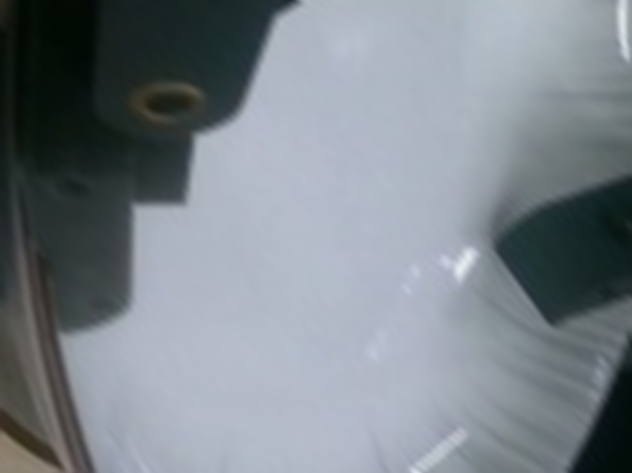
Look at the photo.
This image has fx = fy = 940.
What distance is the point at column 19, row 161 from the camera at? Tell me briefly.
7.4 cm or so.
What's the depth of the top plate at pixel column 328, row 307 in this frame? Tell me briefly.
The camera is 20.6 cm from the top plate at pixel column 328, row 307.
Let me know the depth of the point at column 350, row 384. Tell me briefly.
Looks like 20.9 cm.
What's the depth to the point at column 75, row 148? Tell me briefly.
About 7.3 cm.
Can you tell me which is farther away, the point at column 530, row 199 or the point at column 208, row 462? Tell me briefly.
Looks like the point at column 530, row 199.
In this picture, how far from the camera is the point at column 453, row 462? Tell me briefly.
The camera is 21.7 cm from the point at column 453, row 462.
